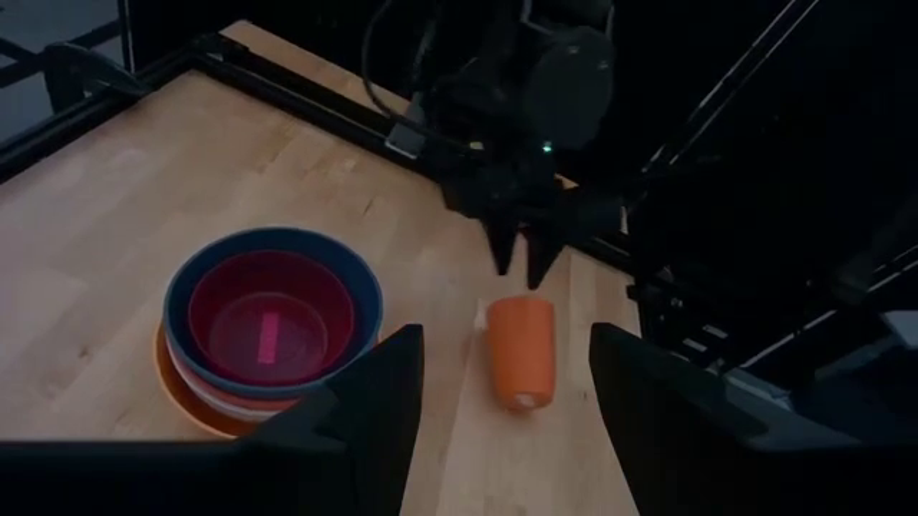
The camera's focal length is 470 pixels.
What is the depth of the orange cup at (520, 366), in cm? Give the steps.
Physical size ≈ 11.1 cm
Edges: (520, 297), (520, 409)
Size in the image = 409 - 297 = 112 px
Distance = focal length * physical size / size in the image = 470 * 11.1 / 112 = 46.6 cm
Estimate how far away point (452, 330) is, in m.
0.524
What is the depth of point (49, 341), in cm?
35.6
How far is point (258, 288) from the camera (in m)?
0.395
